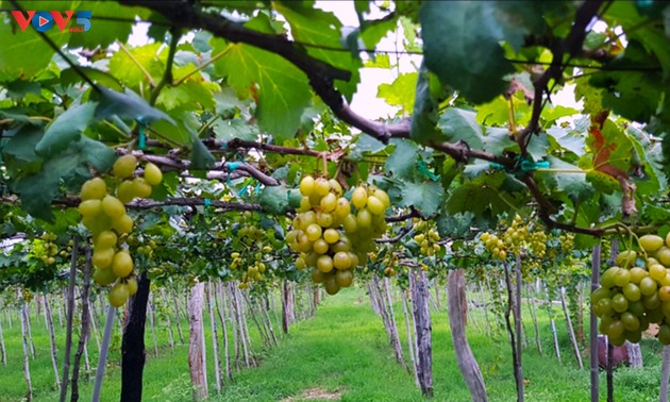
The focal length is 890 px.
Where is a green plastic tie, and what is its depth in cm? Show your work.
Pixel: (522, 165)
Opposite edges: (490, 166), (550, 165)
Apparent span = sqrt((550 - 490)**2 + (166 - 165)**2) = 60 px
Real span ~ 8.3 cm
Distance = focal length * real span / apparent span = 890 * 8.3 / 60 = 123.1 cm
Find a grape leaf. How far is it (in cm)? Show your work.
Pixel: (60, 172)
Opposite edges: (21, 204), (103, 145)
Apparent span = sqrt((103 - 21)**2 + (204 - 145)**2) = 101 px
Real span ~ 13.0 cm
Distance = focal length * real span / apparent span = 890 * 13.0 / 101 = 114.6 cm
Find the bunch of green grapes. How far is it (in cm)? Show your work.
Pixel: (115, 223)
Opposite edges: (110, 302), (121, 156)
Apparent span = sqrt((121 - 110)**2 + (302 - 156)**2) = 146 px
Real span ~ 16.9 cm
Distance = focal length * real span / apparent span = 890 * 16.9 / 146 = 103.0 cm
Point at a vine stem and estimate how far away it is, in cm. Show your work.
Pixel: (167, 67)
Opposite edges: (152, 105), (178, 29)
Apparent span = sqrt((178 - 152)**2 + (105 - 29)**2) = 80 px
Real span ~ 8.9 cm
Distance = focal length * real span / apparent span = 890 * 8.9 / 80 = 99.0 cm
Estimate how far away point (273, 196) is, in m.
1.675
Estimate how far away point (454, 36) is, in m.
0.809
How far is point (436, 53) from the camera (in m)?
0.812
